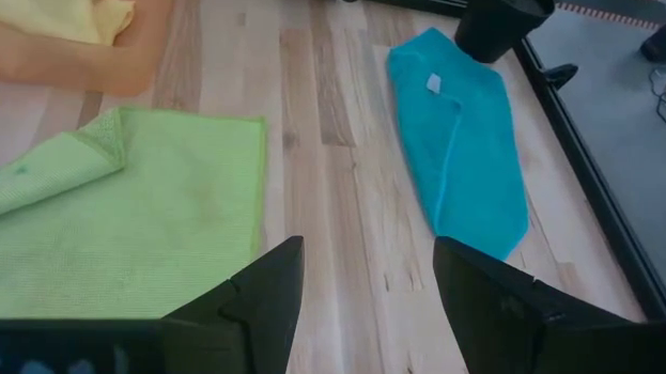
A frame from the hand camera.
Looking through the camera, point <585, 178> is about 45.7cm away.
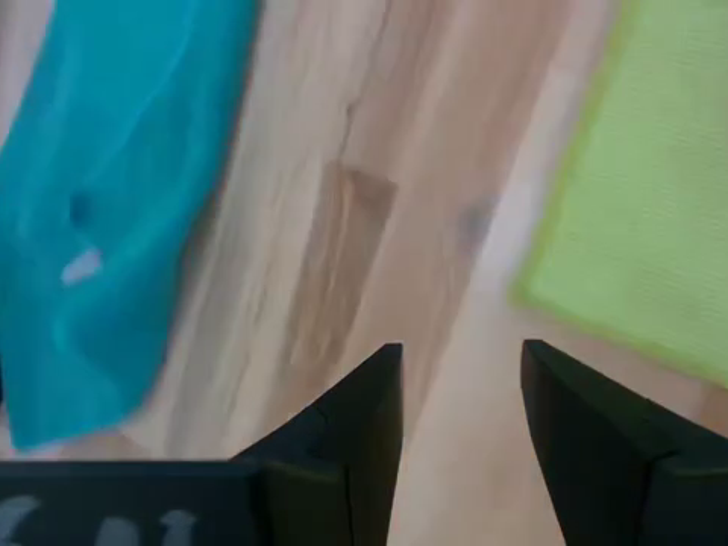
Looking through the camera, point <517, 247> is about 18.0cm away.
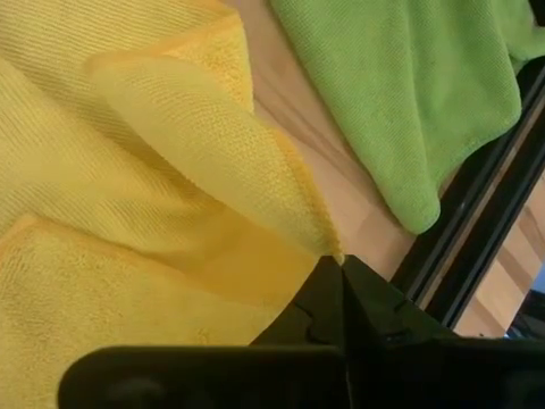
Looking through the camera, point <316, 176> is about 23.8cm away.
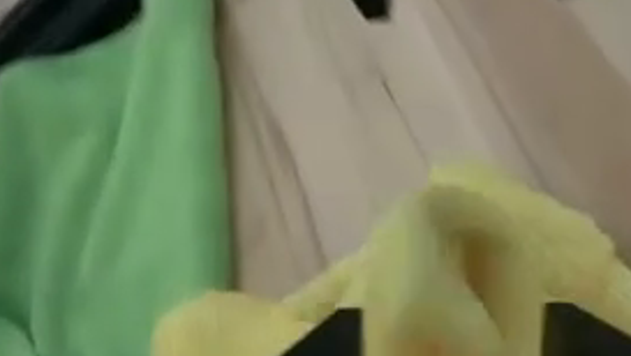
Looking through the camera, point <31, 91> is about 37.7cm away.
